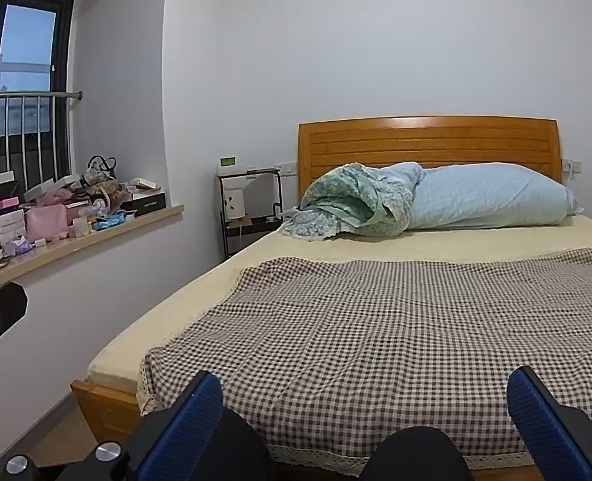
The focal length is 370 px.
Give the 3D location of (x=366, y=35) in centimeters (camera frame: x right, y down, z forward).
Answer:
(41.1, -139.2, 222.1)

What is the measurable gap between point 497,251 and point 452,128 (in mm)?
1211

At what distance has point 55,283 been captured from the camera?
128.6 cm

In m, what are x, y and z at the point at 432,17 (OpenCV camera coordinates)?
(0.835, -1.524, 2.068)

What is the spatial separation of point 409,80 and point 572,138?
1.191 meters

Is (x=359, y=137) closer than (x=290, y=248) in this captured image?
No

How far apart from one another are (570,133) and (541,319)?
201.7cm

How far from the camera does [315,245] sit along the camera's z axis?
1.554 metres

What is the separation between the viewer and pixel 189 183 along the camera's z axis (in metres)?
2.227

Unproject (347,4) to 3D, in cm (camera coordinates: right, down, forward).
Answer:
(27.6, -164.5, 220.9)

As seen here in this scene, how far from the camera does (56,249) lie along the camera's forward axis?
1302mm

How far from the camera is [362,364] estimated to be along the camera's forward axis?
0.604 metres

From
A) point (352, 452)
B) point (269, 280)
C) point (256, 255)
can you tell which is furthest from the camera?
point (256, 255)

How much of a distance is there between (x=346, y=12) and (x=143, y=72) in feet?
4.524

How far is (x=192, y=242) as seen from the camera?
2245 mm

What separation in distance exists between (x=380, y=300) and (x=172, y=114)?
1.725 meters

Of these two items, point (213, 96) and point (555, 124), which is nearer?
point (555, 124)

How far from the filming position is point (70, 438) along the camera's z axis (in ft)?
3.461

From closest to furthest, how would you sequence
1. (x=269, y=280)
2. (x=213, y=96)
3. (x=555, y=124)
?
(x=269, y=280) → (x=555, y=124) → (x=213, y=96)

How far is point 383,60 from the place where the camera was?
87.61 inches

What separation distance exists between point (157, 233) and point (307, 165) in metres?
1.052

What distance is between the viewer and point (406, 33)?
2.144m

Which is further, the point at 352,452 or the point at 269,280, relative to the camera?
the point at 269,280
